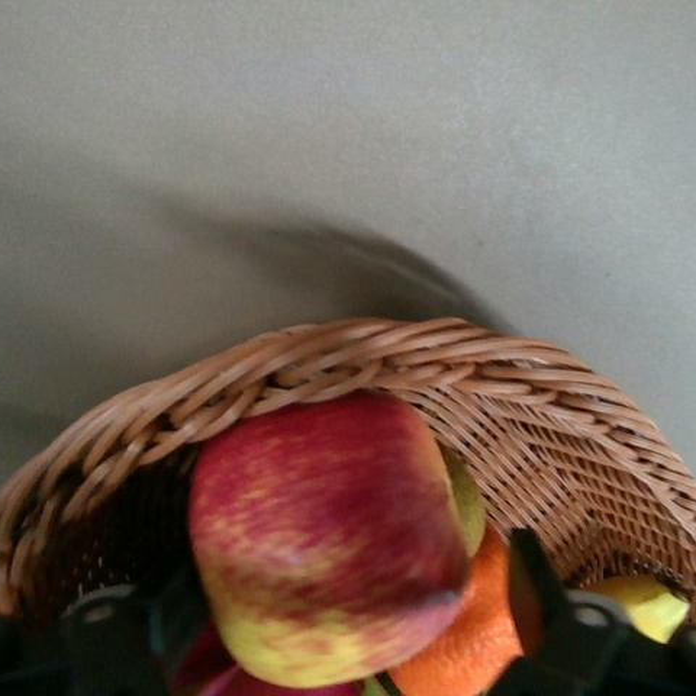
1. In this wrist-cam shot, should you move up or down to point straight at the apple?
up
